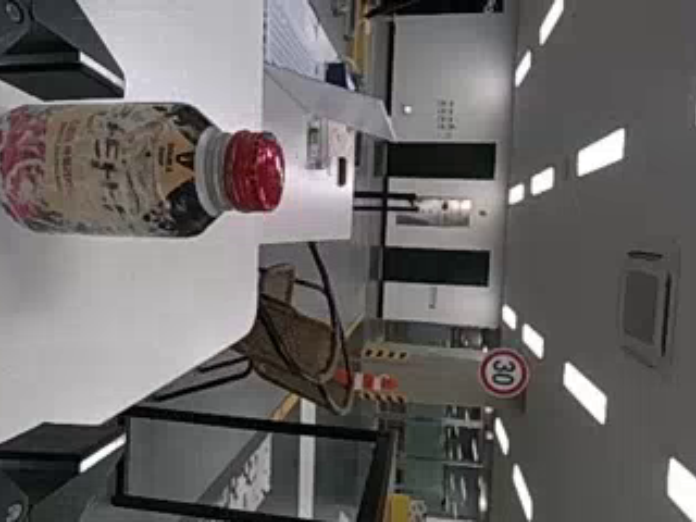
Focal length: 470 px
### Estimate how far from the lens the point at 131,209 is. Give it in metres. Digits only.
0.21

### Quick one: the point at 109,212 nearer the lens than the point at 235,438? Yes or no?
Yes.

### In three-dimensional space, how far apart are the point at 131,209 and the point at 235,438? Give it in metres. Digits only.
2.91

